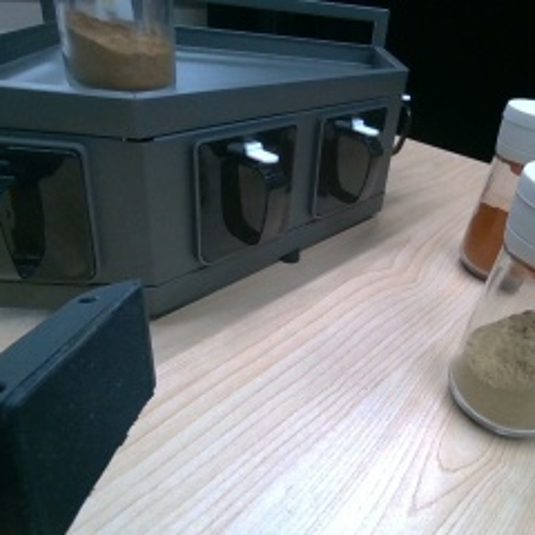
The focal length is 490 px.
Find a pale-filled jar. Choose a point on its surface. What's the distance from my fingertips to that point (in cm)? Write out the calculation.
Where the fingertips would meet: at (368, 300), depth ≈ 11.4 cm
Pale-filled jar: at (117, 32), depth ≈ 25.9 cm
Forward = object depth - fingertip depth = 25.9 - 11.4 = 14.5 cm
Right of the fingertips ≈ -12.2 cm
Down from the fingertips ≈ -13.4 cm
Straight-line distance = sqrt(forward^2 + right^2 + down^2) = sqrt(14.5^2 + (-12.2)^2 + (-13.4)^2) = 23.2 cm
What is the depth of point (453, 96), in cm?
117.1
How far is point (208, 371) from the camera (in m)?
0.289
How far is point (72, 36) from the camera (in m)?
0.263
